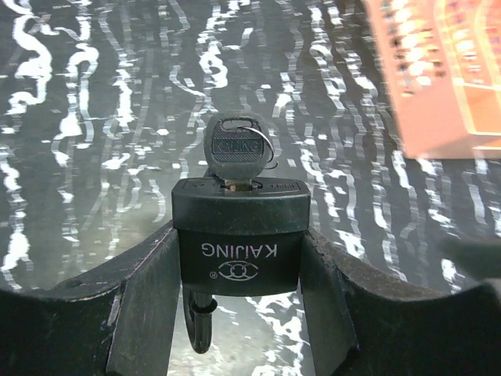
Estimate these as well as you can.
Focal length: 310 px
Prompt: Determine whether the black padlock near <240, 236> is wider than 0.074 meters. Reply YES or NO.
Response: NO.

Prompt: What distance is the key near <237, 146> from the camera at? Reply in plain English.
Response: Roughly 0.121 meters from the viewpoint.

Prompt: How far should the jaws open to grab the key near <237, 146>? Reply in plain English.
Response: I'd put it at 0.027 meters.

